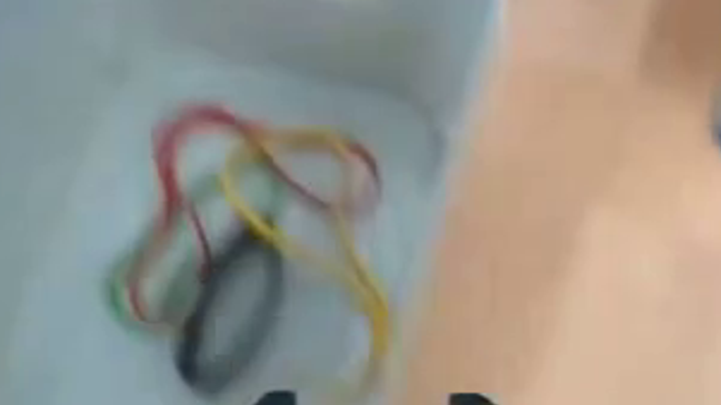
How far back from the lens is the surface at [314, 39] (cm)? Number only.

26.1

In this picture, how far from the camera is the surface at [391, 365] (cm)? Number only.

24.0

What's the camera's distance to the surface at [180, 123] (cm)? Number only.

27.7

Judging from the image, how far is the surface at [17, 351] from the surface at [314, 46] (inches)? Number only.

5.5

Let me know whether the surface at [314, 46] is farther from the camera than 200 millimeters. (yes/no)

Yes

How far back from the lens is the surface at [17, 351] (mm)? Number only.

242

